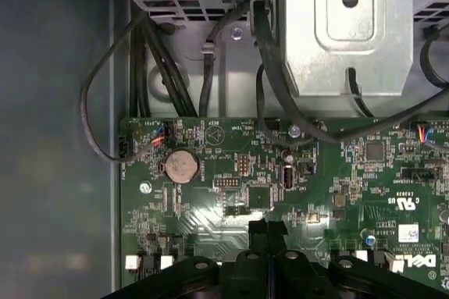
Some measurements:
farther from viewpoint the round coin battery vs the grey metal drive cage:
round coin battery
